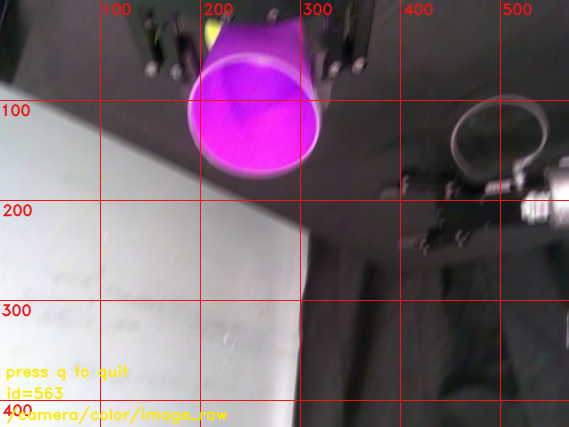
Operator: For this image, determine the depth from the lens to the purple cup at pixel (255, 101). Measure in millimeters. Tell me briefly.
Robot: Around 191 mm.
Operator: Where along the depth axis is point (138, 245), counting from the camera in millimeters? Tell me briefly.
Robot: Around 725 mm.
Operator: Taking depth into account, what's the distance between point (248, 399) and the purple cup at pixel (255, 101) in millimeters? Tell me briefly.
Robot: ~783 mm
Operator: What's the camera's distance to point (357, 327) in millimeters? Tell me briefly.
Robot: About 860 mm.
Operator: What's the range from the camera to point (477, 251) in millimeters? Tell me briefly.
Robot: Somewhere near 719 mm.
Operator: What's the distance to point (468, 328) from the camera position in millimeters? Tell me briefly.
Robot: Maybe 719 mm.
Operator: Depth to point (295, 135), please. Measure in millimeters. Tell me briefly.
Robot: Around 175 mm.
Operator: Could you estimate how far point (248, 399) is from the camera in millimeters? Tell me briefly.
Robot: Its depth is about 793 mm.
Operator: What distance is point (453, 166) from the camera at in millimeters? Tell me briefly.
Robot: I'd estimate 487 mm.
